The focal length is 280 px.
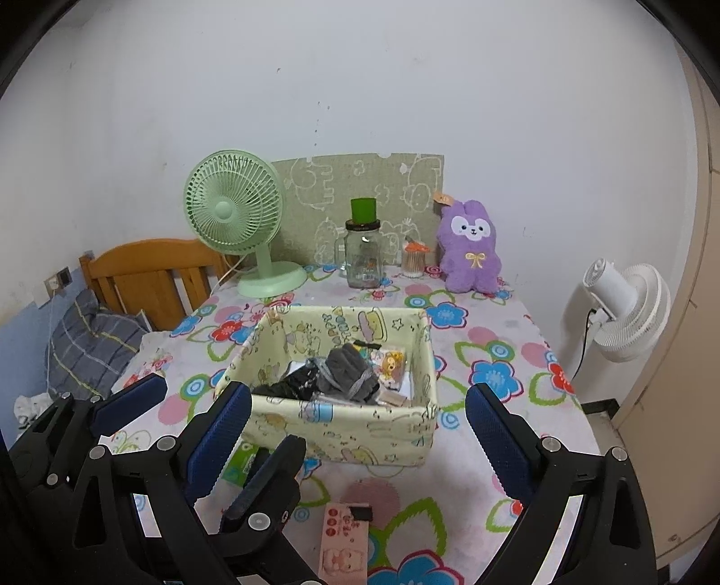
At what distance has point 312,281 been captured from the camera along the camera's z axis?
0.64 m

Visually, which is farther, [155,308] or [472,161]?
[155,308]

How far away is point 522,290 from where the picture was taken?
0.69m

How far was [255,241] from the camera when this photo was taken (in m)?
0.51

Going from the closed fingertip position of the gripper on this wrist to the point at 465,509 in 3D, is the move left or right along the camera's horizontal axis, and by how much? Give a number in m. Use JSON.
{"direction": "right", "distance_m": 0.100}

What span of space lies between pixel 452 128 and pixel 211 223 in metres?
0.56

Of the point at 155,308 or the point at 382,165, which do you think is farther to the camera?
the point at 155,308

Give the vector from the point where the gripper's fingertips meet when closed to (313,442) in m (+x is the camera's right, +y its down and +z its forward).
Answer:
(-0.042, 0.086, 0.102)

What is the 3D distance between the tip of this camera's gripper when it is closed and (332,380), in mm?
135

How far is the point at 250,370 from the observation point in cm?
27.7

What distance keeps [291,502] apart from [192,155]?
2.789 ft

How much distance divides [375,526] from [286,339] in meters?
0.25

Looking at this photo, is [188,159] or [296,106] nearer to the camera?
[296,106]

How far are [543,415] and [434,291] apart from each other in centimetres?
34.7

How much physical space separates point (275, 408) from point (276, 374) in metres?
0.13

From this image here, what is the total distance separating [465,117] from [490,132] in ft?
0.22

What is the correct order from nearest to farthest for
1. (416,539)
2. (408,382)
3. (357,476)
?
(416,539) → (357,476) → (408,382)

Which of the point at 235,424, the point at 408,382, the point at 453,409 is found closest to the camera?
the point at 235,424

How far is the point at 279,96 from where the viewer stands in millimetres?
510

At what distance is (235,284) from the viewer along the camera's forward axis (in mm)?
659

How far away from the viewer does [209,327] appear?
488 millimetres

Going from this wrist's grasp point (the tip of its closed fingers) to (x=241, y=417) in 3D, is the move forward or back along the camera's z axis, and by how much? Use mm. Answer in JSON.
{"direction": "back", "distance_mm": 30}

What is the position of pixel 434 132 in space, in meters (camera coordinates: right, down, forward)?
(0.176, -0.404, 0.528)

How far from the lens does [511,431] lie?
75mm

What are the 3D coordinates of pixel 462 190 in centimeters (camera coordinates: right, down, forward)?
(25.0, -28.2, 58.8)

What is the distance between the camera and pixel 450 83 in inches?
17.91

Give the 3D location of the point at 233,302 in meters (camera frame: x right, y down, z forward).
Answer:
(-0.276, -0.014, 0.573)
